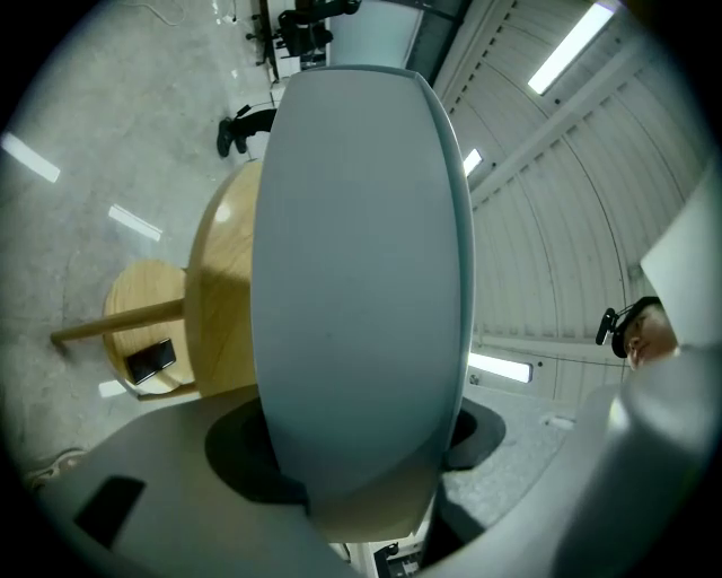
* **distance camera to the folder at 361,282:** 2.6 inches
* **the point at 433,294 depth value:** 2.6 inches
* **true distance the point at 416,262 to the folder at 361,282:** 0.9 inches
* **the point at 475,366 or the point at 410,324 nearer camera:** The point at 410,324
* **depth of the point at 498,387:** 75.8 inches
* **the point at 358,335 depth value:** 2.6 inches
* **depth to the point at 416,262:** 2.6 inches
